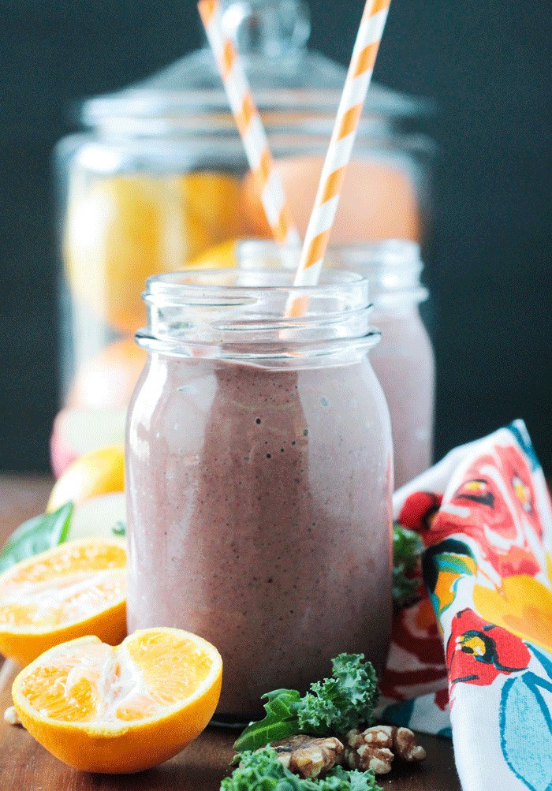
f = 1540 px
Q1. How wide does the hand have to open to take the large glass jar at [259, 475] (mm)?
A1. 81

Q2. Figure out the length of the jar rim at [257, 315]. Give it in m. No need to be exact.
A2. 0.07

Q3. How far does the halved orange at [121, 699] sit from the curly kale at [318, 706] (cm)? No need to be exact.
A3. 6

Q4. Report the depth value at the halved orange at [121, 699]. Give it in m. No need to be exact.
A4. 0.44

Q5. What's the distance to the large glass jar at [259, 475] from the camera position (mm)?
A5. 461

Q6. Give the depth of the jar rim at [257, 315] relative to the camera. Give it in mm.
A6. 480

